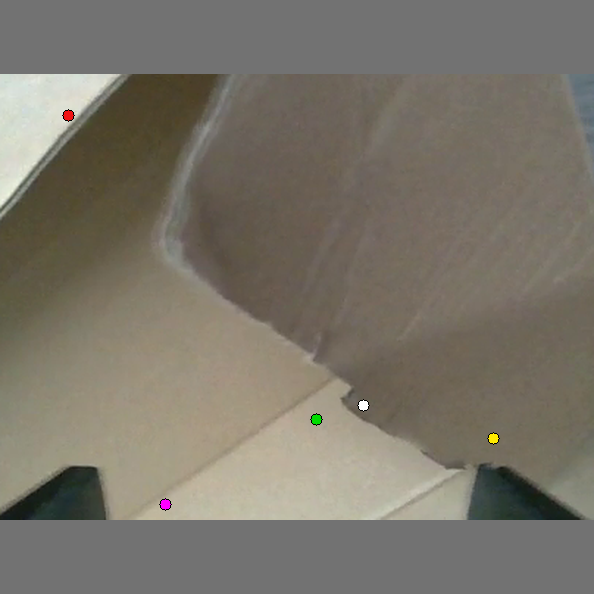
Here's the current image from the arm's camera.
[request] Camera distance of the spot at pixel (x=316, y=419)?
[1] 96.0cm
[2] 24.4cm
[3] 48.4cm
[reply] 2
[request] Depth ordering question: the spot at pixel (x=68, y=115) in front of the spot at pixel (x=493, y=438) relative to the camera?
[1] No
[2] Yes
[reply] 2
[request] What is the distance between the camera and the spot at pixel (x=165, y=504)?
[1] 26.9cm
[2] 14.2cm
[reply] 1
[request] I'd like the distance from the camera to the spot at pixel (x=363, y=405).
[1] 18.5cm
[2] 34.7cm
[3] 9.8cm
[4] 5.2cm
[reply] 3
